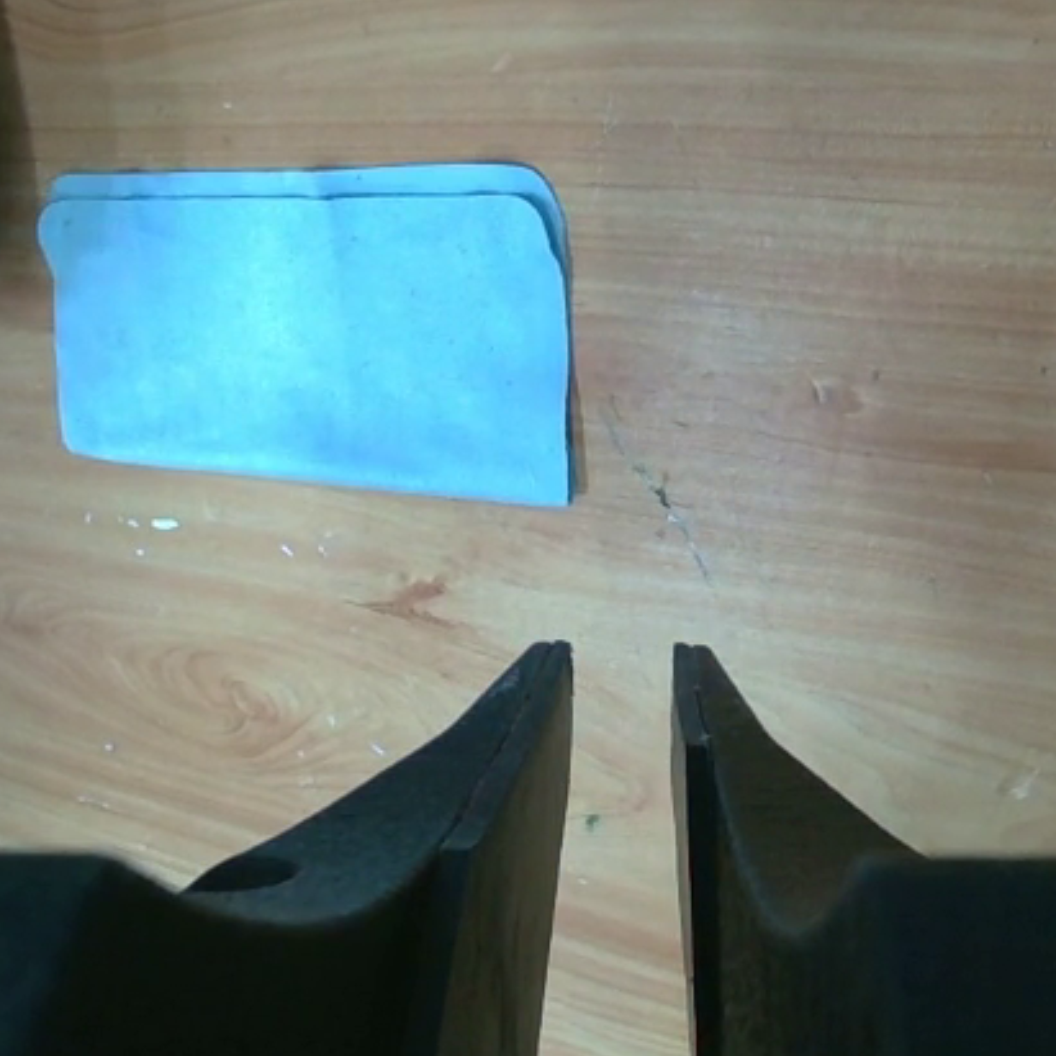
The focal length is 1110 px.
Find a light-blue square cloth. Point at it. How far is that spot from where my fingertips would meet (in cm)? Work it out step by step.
Where the fingertips would meet: at (618, 671), depth ≈ 14.9 cm
Light-blue square cloth: at (307, 314), depth ≈ 24.3 cm
Forward = object depth − fingertip depth = 24.3 − 14.9 = 9.4 cm
Right of the fingertips ≈ -7.2 cm
Down from the fingertips ≈ -6.6 cm
Distance = √(forward² + right² + down²) = √(9.4² + (-7.2)² + (-6.6)²) = 13.6 cm
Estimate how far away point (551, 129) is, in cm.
21.2
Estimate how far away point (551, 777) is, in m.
0.13
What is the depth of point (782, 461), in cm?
21.5
